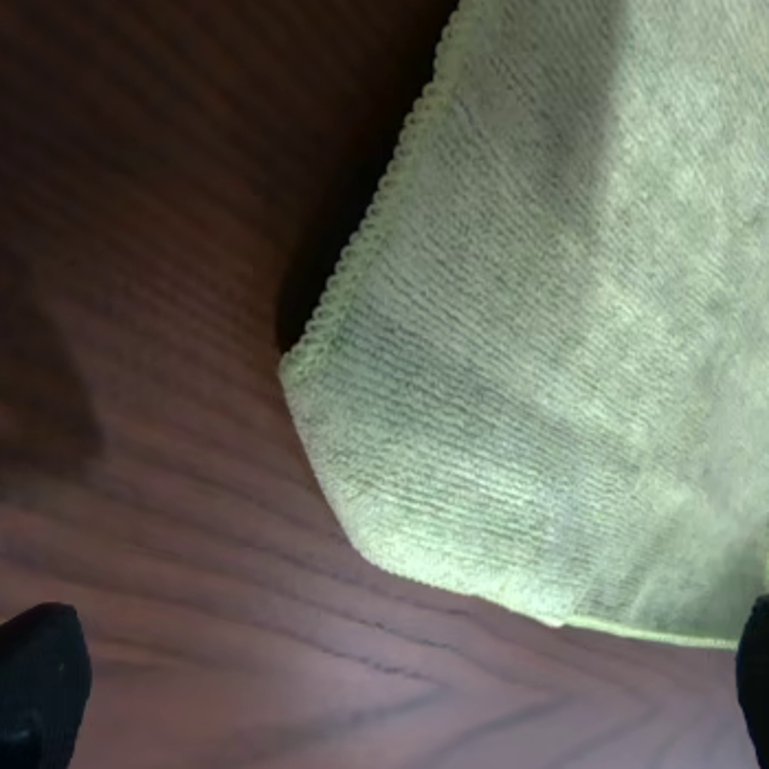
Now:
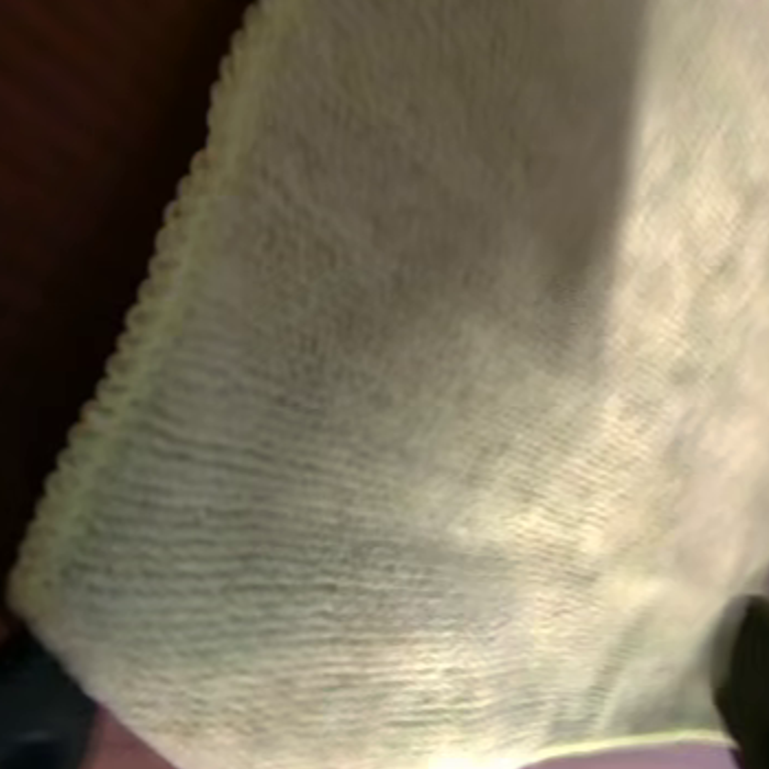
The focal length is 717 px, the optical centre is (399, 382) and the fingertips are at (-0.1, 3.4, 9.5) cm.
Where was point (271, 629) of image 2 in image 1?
[429, 424]
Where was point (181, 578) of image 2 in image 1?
[385, 364]
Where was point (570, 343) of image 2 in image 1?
[632, 265]
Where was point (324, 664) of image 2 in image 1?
[454, 465]
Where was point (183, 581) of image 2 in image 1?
[386, 366]
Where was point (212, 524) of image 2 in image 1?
[399, 335]
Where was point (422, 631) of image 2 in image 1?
[516, 464]
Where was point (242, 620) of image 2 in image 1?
[414, 409]
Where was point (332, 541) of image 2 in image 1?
[464, 378]
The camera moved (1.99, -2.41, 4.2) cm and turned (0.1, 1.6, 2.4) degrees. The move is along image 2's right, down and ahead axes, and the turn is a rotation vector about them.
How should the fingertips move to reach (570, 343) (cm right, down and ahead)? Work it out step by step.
Same point in image 1: (632, 265)
Lens distortion: small
With the camera's turn undone = (632, 265) rotated by (-0.1, -1.6, -2.4) degrees = (605, 258)
Disparity in y = 258 − 343 = -85 px
Pixels from centre = 258 − 382 = -124 px
Depth = (focal length × move down − pixels from centre × move ahead) / disparity = (717 × (-2.41) − (-124) × 4.2) / (-85) = (-1727.97 − (-520.8)) / (-85) = -1207.17 / (-85) = 14.2 cm
Right of the camera = (x − centre x) × depth / focal length = (570 − 399) × 14.2 / 717 = 3.4 cm
Down from the camera = (y − centre y) × depth / focal length = (343 − 382) × 14.2 / 717 = -0.8 cm
From the fingertips = (right, down, depth) − fingertips = (3.4, -0.8, 14.2) − (-0.1, 3.4, 9.5) = (3.5, -4.2, 4.7) cm
Would the fingertips close on that exact spot? no
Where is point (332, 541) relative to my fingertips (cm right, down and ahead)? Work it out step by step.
Same point in image 1: (464, 378)
Lens distortion: small
With the camera's turn undone = (464, 378) rotated by (-0.1, -1.6, -2.4) degrees = (444, 377)
Disparity in y = 377 − 541 = -164 px
Pixels from centre = 377 − 382 = -5 px
Depth = (focal length × move down − pixels from centre × move ahead) / disparity = (717 × (-2.41) − (-5) × 4.2) / (-164) = (-1727.97 − (-21)) / (-164) = -1706.97 / (-164) = 10.4 cm
Right of the camera = (x − centre x) × depth / focal length = (332 − 399) × 10.4 / 717 = -1.0 cm
Down from the camera = (y − centre y) × depth / focal length = (541 − 382) × 10.4 / 717 = 2.3 cm
From the fingertips = (right, down, depth) − fingertips = (-1.0, 2.3, 10.4) − (-0.1, 3.4, 9.5) = (-0.9, -1.1, 0.9) cm
Would the fingertips close on that exact spot? maybe
